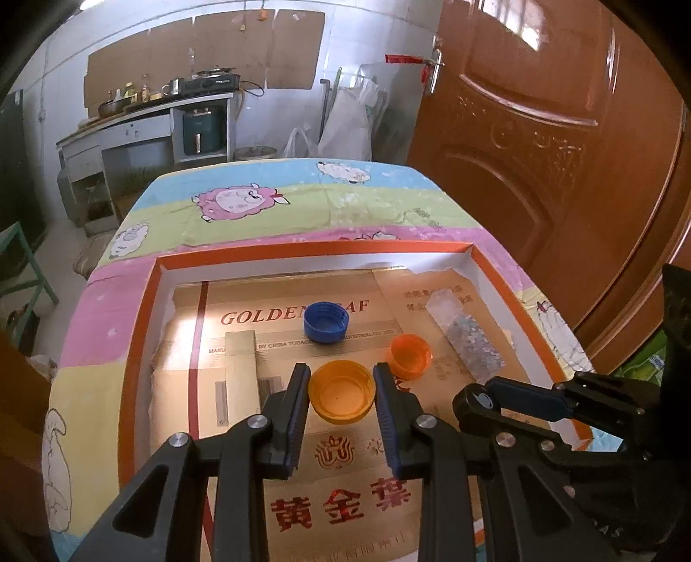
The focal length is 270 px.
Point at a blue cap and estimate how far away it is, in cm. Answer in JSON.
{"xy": [326, 322], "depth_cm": 18.2}
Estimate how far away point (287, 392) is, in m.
0.10
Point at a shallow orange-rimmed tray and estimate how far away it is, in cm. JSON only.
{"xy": [143, 329], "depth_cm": 13.9}
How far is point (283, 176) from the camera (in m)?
0.38
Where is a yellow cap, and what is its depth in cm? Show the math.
Position in the image: (342, 394)
Opposite edges: (342, 359), (342, 425)
Span in the image = 425 - 359 = 66 px
True span ≈ 3.1 cm
Distance = focal length · true span / span in the image = 270 · 3.1 / 66 = 12.7 cm
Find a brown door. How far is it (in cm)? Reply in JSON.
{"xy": [540, 130], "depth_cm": 38.2}
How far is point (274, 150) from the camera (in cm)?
156.9
